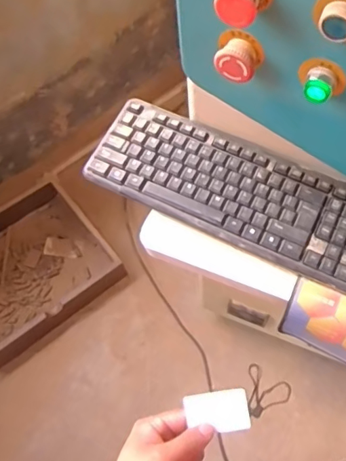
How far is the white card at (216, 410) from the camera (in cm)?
48.8
